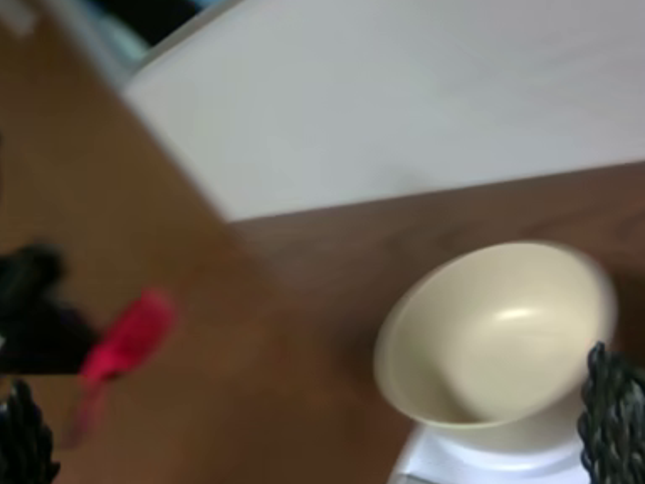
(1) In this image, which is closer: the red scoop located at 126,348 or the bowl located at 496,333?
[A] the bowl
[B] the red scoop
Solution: [B] the red scoop
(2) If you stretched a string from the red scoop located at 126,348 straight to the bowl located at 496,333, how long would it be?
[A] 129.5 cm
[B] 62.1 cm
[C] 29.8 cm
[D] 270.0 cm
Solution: [C] 29.8 cm
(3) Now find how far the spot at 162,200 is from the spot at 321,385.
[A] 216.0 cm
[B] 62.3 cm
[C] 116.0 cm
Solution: [B] 62.3 cm
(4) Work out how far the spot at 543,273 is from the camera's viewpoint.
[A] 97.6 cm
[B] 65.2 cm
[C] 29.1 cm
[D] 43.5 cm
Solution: [D] 43.5 cm
